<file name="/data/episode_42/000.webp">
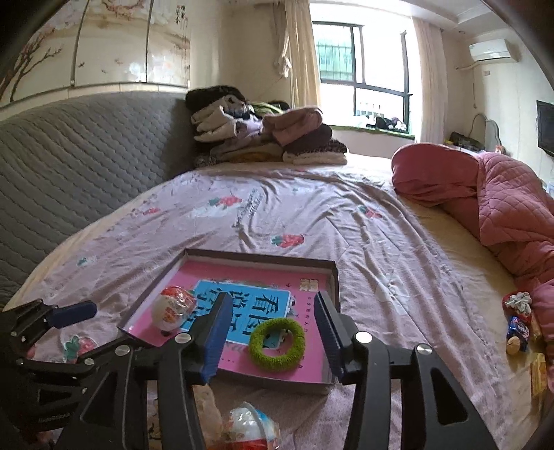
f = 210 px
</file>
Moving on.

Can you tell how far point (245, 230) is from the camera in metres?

0.515 meters.

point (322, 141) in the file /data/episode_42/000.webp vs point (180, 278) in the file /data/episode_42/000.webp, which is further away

Point (322, 141) in the file /data/episode_42/000.webp.

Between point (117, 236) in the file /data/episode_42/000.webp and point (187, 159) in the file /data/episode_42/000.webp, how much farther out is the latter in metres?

0.724 meters.

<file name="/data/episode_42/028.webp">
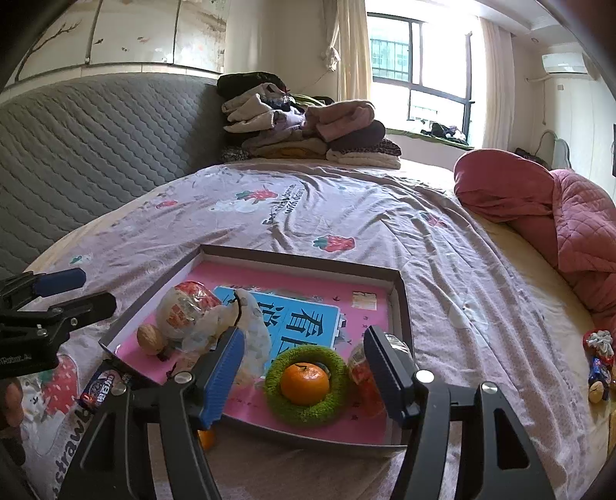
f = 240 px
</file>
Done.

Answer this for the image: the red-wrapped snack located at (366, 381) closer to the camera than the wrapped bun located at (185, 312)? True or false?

True.

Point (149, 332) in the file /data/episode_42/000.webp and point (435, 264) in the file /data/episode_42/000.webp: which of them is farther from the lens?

Point (435, 264) in the file /data/episode_42/000.webp.

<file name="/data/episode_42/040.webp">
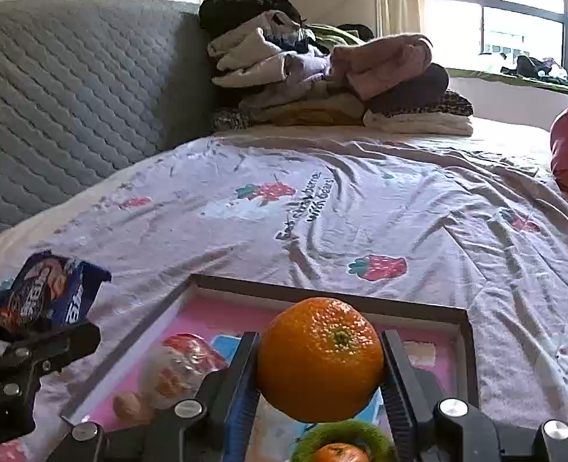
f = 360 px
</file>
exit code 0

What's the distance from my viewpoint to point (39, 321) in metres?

0.149 meters.

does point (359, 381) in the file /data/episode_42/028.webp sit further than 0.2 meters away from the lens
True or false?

False.

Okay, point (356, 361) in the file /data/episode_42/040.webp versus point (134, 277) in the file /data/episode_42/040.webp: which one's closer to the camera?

Point (356, 361) in the file /data/episode_42/040.webp.

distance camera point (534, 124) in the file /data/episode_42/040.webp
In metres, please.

2.206 meters.

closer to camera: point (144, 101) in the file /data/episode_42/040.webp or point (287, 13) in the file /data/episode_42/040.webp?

Point (144, 101) in the file /data/episode_42/040.webp.

